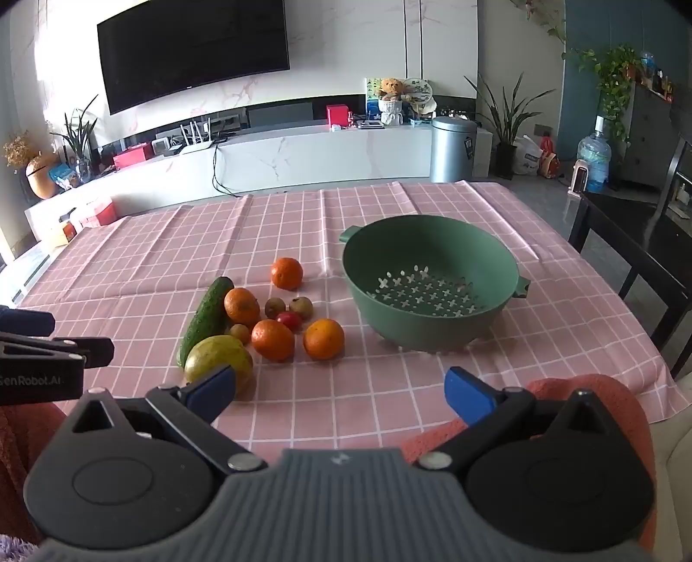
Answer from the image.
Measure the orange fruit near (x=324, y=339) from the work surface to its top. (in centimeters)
3.6
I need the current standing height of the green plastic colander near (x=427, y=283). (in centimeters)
8.0
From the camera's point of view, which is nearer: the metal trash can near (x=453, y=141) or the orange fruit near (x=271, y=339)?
orange fruit
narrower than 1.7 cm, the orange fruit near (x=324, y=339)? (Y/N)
N
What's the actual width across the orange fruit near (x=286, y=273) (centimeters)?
4.2
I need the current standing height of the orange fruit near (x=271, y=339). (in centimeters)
3.9
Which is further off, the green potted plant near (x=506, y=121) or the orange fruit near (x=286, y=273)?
green potted plant
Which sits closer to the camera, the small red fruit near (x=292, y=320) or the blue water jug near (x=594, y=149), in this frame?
small red fruit
